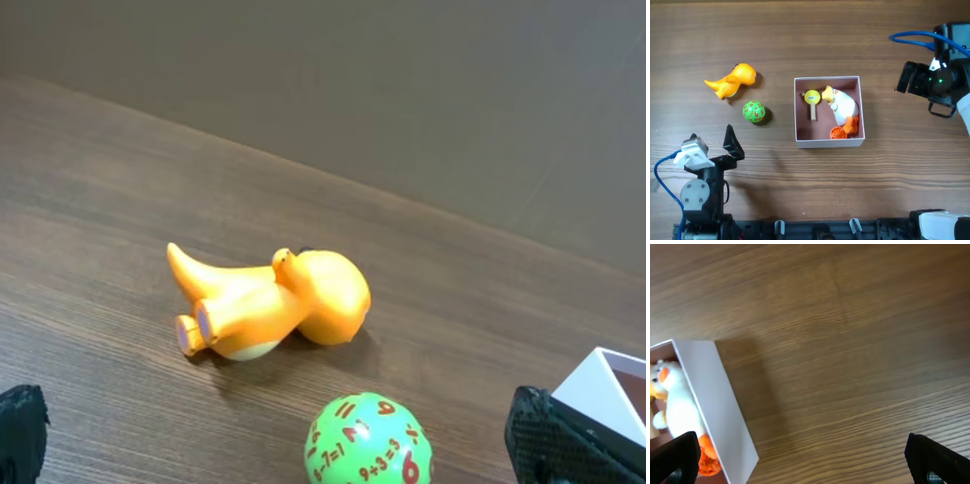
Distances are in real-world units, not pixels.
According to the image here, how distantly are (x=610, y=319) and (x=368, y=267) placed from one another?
0.942 feet

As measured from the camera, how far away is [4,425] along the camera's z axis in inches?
3.01

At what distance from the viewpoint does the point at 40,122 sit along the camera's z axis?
0.51 meters

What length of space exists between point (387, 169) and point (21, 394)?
1.896 feet

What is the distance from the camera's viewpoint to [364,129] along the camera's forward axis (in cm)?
60.4

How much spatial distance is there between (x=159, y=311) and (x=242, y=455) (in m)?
0.12

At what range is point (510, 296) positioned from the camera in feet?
1.71

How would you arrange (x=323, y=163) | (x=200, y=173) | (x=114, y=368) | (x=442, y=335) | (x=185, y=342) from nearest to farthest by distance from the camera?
1. (x=114, y=368)
2. (x=185, y=342)
3. (x=442, y=335)
4. (x=200, y=173)
5. (x=323, y=163)

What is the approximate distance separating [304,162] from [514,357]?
345 millimetres

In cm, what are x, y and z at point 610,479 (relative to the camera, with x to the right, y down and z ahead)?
(4.0, 3.3, 7.1)

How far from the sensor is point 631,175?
24.00 inches

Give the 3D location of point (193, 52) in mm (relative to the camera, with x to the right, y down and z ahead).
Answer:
(-158, -230, 569)

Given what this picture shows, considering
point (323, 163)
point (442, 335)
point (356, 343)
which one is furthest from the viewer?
point (323, 163)

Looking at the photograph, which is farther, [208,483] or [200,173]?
[200,173]

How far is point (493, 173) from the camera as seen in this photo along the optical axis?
0.62m

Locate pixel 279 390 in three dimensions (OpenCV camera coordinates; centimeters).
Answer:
(-2.9, 9.8, 31.6)

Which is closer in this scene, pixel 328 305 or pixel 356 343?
pixel 328 305

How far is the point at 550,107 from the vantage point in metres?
0.57

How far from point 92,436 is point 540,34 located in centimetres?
56.1

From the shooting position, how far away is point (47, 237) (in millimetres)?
359

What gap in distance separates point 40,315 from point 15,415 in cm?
25.2

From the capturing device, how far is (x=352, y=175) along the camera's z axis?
2.093ft

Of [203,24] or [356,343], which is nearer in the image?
[356,343]
